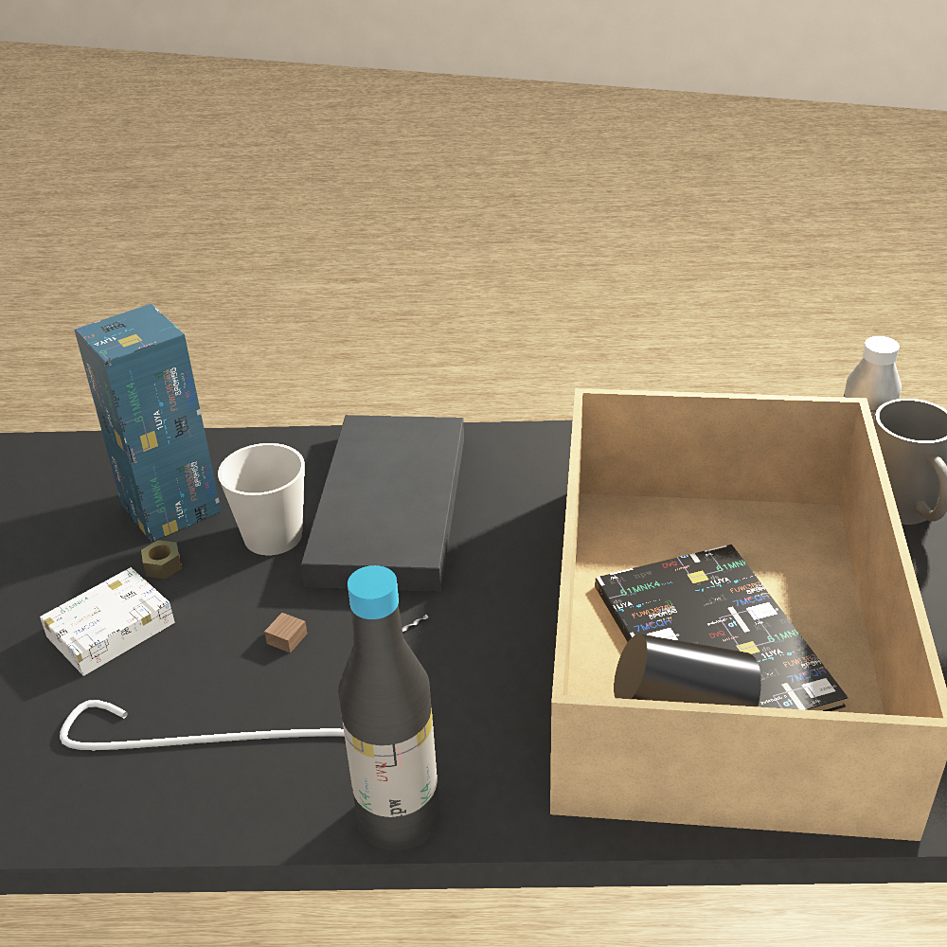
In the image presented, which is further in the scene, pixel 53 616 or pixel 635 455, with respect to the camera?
pixel 635 455

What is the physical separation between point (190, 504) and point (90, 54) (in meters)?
3.878

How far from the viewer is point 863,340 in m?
2.651

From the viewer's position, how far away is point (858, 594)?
3.359 ft

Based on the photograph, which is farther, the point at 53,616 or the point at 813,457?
the point at 813,457

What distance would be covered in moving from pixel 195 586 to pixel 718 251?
224.2 cm

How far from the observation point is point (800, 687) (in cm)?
92.7

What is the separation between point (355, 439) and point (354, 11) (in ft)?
10.959

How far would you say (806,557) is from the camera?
1.065 metres

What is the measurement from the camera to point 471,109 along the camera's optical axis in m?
3.868

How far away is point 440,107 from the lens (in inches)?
153.17

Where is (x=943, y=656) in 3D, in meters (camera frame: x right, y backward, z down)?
(0.385, -0.967, 0.150)

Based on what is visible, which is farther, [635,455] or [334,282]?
[334,282]

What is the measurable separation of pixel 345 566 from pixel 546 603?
0.590 ft

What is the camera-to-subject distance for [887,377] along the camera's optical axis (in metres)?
1.091

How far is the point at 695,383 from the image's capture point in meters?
2.535

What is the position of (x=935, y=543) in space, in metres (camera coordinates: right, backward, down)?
(0.422, -1.079, 0.064)

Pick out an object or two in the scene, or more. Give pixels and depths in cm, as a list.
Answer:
- cup (686, 673): 83.4 cm
